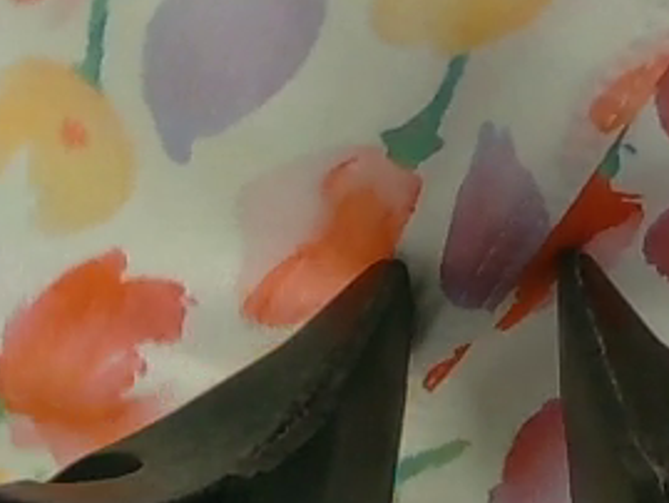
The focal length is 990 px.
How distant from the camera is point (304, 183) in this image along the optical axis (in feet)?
0.46

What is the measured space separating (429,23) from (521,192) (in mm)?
27

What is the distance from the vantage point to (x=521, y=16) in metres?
0.12

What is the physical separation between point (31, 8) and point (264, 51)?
3.1 centimetres

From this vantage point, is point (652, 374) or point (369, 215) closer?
point (652, 374)

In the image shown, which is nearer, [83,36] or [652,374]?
[652,374]

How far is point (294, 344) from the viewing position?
0.363 feet

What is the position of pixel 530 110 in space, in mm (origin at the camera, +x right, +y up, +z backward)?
(26, 19, -128)

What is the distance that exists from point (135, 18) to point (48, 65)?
15 mm

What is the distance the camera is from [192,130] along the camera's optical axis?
14.0 centimetres

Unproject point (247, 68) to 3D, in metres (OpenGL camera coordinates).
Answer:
(-0.011, 0.024, -0.133)

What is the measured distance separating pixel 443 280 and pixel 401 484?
40 mm

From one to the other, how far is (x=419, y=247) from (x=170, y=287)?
39 mm

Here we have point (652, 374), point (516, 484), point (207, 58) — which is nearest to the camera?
point (652, 374)

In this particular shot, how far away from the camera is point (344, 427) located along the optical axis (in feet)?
0.32

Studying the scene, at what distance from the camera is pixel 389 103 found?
13.2cm

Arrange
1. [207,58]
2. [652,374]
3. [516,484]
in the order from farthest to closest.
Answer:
[516,484] → [207,58] → [652,374]

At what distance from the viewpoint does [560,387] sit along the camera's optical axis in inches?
5.71

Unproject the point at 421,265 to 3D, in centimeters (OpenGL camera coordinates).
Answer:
(1.3, -0.2, -14.4)

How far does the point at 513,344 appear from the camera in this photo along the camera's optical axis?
15.0 centimetres

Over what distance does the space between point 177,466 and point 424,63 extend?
6.7 cm

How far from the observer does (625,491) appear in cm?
6.4

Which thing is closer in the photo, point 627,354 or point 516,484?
point 627,354
